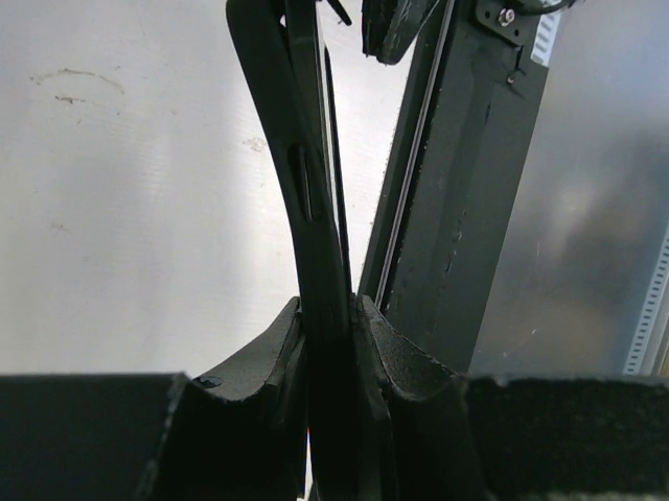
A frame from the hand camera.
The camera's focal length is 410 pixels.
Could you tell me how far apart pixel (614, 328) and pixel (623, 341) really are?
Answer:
They're about 3.9 cm apart.
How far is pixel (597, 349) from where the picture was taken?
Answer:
The camera is 55.8 cm from pixel (597, 349).
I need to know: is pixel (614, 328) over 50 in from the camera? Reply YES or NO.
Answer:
NO
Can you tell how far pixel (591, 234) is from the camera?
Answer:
About 50.2 cm from the camera.
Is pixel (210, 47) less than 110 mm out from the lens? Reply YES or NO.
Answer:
NO
